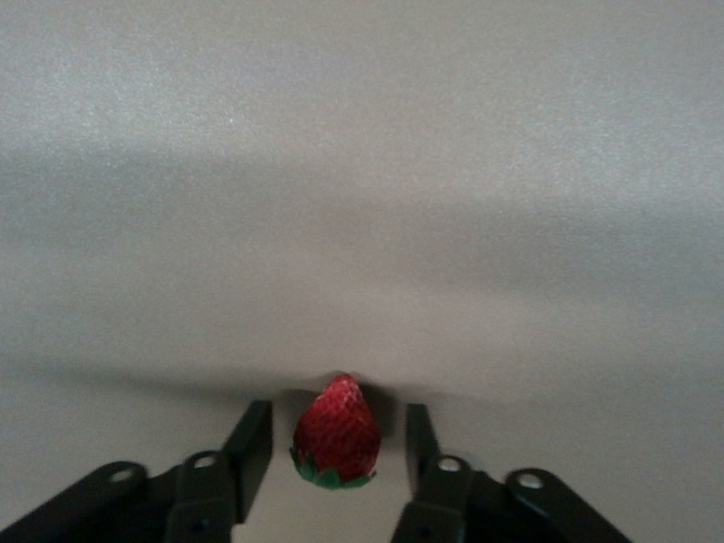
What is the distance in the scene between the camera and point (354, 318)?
15.4cm

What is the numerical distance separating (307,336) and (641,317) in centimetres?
11.8

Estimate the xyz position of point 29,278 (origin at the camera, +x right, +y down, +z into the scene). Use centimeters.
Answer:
(-11.9, 0.1, 15.4)

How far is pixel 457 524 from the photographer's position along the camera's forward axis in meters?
0.086

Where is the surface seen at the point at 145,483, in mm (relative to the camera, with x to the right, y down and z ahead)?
(-55, 52, 109)

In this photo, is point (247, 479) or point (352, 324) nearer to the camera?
point (247, 479)

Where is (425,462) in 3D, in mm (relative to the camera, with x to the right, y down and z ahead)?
(17, 51, 121)

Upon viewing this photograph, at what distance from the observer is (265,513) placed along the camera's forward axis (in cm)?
17.2

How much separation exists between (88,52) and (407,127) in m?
0.104

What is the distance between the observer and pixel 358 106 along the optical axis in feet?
0.455

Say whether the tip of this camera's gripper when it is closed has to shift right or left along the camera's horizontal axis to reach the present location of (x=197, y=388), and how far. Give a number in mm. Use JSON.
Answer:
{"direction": "left", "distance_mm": 52}

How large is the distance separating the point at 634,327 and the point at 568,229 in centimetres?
4.3

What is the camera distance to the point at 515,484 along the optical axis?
10.6 centimetres

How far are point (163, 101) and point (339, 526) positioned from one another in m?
0.168

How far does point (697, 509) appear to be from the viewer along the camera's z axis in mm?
168

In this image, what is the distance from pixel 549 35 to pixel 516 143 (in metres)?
0.033

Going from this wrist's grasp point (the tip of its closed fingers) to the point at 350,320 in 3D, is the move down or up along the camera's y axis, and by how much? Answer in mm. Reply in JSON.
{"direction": "up", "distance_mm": 47}

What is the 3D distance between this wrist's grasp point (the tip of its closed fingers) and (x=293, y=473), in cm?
2.3

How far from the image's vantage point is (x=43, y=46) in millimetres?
137

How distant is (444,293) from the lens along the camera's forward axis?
0.497 ft

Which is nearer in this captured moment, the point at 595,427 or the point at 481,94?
the point at 481,94

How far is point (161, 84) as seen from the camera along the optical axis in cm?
13.9

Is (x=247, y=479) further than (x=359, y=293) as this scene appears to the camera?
No

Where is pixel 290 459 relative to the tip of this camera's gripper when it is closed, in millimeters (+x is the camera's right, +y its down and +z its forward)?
(-19, 8, 3)

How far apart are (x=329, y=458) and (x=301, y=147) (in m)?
0.100
